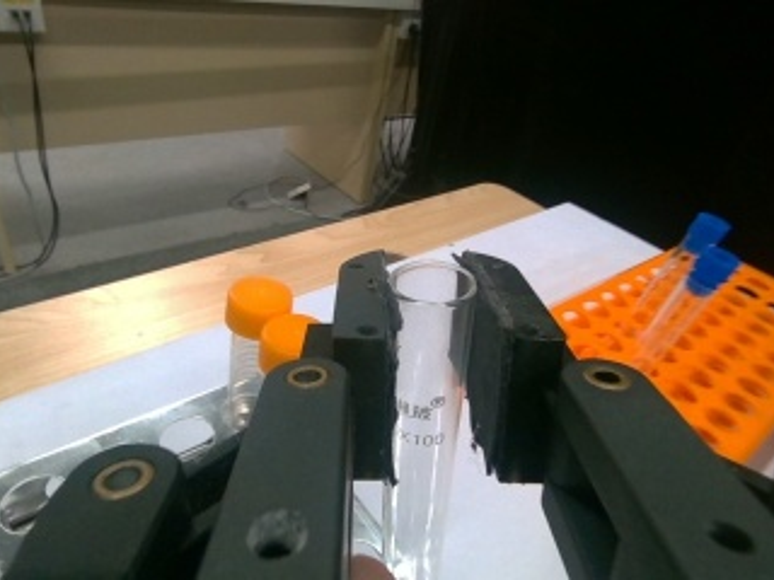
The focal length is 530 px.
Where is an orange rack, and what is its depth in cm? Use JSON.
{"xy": [738, 368], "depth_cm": 30.2}
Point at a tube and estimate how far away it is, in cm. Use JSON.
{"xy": [431, 373], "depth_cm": 9.3}
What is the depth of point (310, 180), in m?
2.095
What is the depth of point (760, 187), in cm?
93.4
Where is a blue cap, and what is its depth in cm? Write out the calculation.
Position in the image: (717, 264)
Endpoints: (691, 289), (728, 251)
Span in the image = √((728 - 691)² + (289 - 251)²) = 53 px
Real span ≈ 2.3 cm
Depth = focal length × real span / span in the image = 530 × 2.3 / 53 = 23.0 cm
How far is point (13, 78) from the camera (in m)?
1.153
